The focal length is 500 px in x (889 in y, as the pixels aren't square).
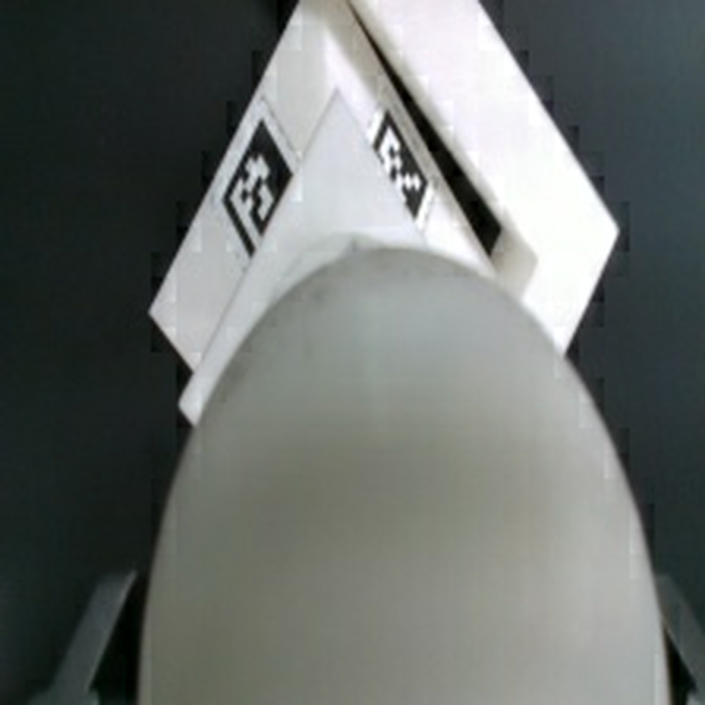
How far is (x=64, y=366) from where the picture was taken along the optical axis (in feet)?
0.570

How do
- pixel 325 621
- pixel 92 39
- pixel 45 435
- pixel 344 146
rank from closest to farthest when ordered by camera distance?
pixel 325 621
pixel 344 146
pixel 92 39
pixel 45 435

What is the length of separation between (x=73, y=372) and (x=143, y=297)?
2.9cm

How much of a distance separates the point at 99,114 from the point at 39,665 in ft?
0.403

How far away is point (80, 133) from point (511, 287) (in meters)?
0.143

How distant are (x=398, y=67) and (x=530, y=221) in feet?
0.160

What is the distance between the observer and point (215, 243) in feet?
0.520

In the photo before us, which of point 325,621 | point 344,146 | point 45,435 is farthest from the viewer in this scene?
point 45,435

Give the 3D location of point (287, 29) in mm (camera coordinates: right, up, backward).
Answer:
(-21, 55, -153)

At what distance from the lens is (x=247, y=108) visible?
16.6 cm

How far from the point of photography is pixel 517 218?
6.04 inches

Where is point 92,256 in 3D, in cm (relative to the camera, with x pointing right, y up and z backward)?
(-8.9, 1.7, -16.8)

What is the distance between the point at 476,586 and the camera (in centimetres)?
6.1

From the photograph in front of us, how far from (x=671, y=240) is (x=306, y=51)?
147 mm

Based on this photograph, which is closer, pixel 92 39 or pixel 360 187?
pixel 360 187

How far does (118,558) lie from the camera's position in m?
0.189

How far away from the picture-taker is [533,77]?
176 mm

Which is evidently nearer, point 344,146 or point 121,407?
point 344,146

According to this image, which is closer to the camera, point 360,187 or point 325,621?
point 325,621

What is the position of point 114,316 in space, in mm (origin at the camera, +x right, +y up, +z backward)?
(-84, 6, -173)

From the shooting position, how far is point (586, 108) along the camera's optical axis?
0.181 m

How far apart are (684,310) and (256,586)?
202mm

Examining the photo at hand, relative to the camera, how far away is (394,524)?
2.45 inches
